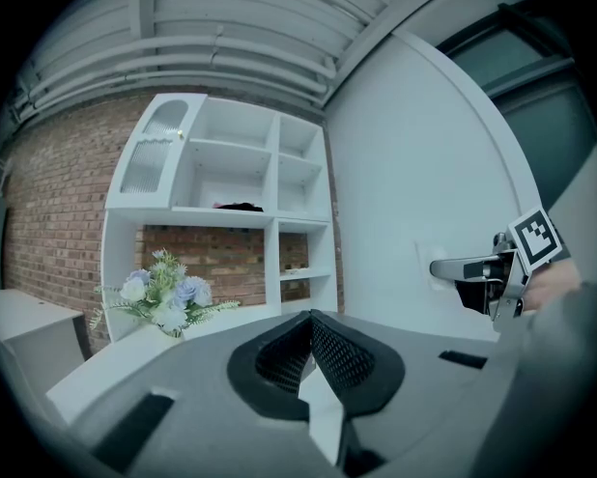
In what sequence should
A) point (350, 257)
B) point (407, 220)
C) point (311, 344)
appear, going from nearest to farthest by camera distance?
point (311, 344) < point (407, 220) < point (350, 257)

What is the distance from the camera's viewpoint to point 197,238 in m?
0.70

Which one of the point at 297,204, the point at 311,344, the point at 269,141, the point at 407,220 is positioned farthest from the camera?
the point at 297,204

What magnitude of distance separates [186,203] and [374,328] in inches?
32.17

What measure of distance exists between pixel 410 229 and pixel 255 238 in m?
0.83

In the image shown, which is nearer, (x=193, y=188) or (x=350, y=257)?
(x=193, y=188)

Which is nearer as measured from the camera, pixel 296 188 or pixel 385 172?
pixel 385 172

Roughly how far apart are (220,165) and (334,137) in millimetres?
1019

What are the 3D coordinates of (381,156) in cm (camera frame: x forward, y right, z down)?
(74.3, 49.7, -50.1)

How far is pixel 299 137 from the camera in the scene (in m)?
0.85

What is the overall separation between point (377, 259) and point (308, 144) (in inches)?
34.32

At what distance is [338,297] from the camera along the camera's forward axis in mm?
1007

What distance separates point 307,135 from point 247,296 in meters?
1.06

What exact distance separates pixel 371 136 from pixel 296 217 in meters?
0.79

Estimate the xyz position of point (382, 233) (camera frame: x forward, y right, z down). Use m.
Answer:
(0.764, 0.477, -0.033)

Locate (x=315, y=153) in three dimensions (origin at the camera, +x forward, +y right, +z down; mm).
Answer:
(819, 101, -530)

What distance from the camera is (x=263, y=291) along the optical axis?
0.80m

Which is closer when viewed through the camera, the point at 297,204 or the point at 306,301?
the point at 306,301

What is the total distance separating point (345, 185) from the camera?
1.04 meters

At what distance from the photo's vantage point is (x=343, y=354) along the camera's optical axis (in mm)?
65

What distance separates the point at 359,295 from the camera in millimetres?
890

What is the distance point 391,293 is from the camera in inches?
27.03

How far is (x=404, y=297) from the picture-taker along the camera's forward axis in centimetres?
61.5
